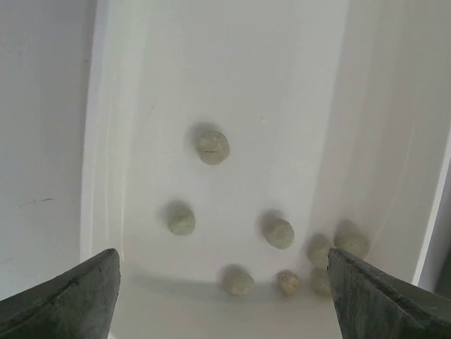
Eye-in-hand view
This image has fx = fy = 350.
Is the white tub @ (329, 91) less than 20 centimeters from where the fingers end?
No.
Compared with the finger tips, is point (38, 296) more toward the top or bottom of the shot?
Bottom.
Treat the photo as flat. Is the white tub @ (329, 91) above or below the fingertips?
Above.
